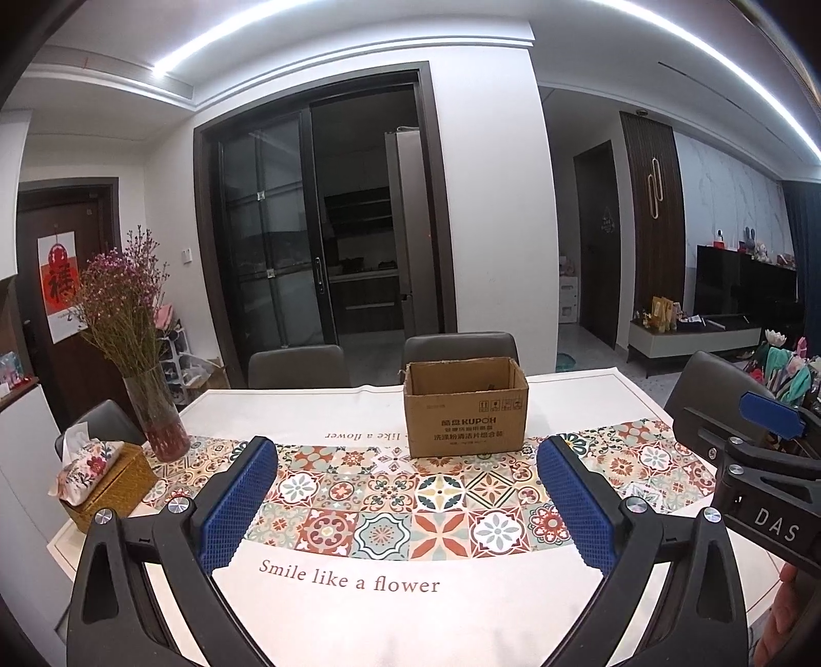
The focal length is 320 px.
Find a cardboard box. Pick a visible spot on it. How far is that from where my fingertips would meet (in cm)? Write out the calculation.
Where the fingertips would meet: pixel (406, 431), depth ~ 13.1 cm
Cardboard box: pixel (468, 406), depth ~ 55.7 cm
Forward = object depth - fingertip depth = 55.7 - 13.1 = 42.6 cm
Right of the fingertips ~ 11.2 cm
Down from the fingertips ~ 6.9 cm
Straight-line distance = sqrt(forward**2 + right**2 + down**2) = sqrt(42.6**2 + 11.2**2 + 6.9**2) = 44.6 cm
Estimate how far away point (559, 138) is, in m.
2.81
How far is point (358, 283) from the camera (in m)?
3.64
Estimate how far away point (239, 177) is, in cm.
158.9
